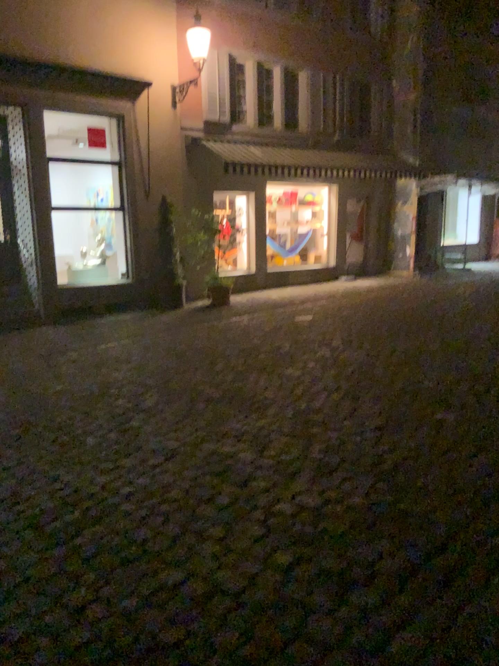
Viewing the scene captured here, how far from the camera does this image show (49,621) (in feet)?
7.27

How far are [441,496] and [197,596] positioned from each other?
1.45 metres

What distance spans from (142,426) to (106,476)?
0.89 meters

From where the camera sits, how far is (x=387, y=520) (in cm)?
281

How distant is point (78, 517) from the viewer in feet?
10.1

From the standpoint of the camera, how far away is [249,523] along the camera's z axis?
289 centimetres

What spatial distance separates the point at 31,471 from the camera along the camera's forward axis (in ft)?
12.4

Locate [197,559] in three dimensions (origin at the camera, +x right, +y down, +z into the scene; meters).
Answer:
(-0.24, 1.10, 2.60)

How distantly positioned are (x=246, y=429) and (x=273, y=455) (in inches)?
22.3

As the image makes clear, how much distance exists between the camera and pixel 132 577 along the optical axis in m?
2.49

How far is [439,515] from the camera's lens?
9.12ft

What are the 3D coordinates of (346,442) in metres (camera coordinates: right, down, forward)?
(0.68, 0.82, 3.88)

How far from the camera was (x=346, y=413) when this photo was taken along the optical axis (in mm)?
4480

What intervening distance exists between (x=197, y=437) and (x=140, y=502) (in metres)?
1.01

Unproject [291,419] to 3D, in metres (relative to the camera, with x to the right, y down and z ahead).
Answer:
(0.35, 0.75, 4.47)

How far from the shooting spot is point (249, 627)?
2123mm
